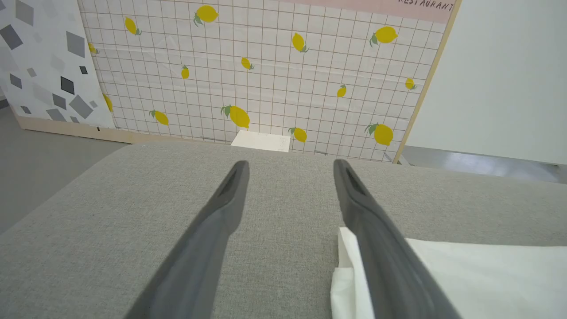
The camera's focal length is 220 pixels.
what is distance of the tiled lemon-print panel @ (266, 75) to the camera
Answer in inches. Just the number.
Answer: 31.7
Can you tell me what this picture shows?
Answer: Two dark gripper fingers extend over a grey surface with a piece of white cloth at the lower right, and a white grid panel with yellow lemons stands behind.
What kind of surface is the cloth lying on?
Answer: A grey, fabric-like surface
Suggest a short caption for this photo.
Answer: Gripper reaching toward white fabric
Which one's further back, point (74, 305) or point (57, 197)?
Answer: point (57, 197)
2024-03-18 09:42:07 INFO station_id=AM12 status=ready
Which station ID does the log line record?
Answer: AM12
closer to camera: point (500, 142) or point (245, 288)?
Answer: point (245, 288)
distance camera point (466, 96)
Answer in inches. Just the number.
Answer: 36.1
